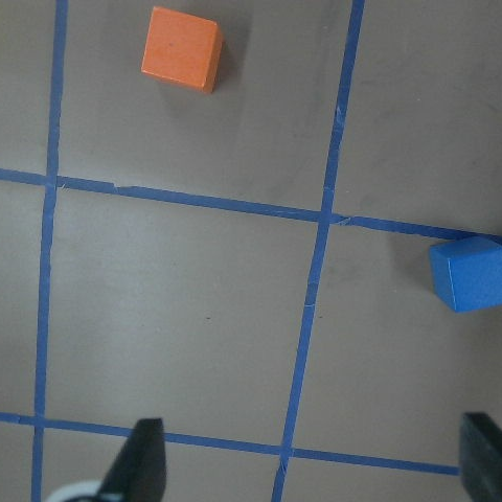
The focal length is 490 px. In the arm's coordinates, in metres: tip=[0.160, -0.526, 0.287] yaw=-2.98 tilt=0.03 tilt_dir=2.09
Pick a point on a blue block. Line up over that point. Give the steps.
Blue block: pixel (470, 267)
Going straight down, the gripper lands at: (282, 268)
Gap right in the image ≈ 0.152 m
Gap up in the image ≈ 0.007 m
Image right, in the arm's axes = (cos(yaw), sin(yaw)) = (cos(-2.98), sin(-2.98)) = (-0.987, -0.161)
Image up, in the arm's axes = (-sin(yaw), cos(yaw)) = (0.161, -0.987)
Move = gap right × image right + gap up × image up = 0.152 × (-0.987, -0.161) + 0.007 × (0.161, -0.987) = (-0.149, -0.031) m
New position = tip + move = (0.160, -0.526) + (-0.149, -0.031) = (0.011, -0.557) m
Length of the move = √((-0.149)² + (-0.031)²) = 0.152 m
Lined up already (within 0.02 m)? 0.152 ≥ 0.02, so no
